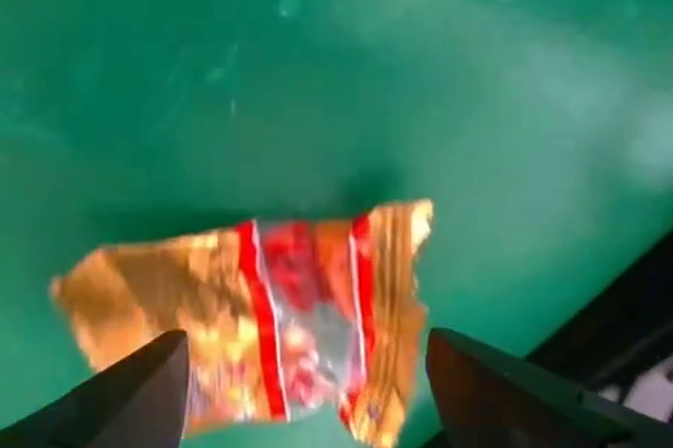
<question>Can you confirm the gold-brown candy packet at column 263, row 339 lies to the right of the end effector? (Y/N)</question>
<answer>N</answer>
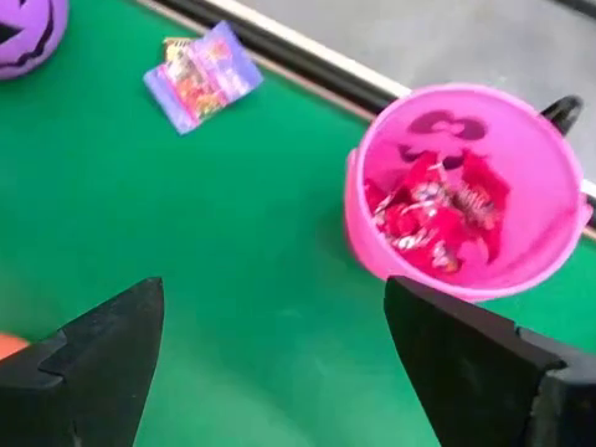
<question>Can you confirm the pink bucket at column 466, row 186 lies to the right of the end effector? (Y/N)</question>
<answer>Y</answer>
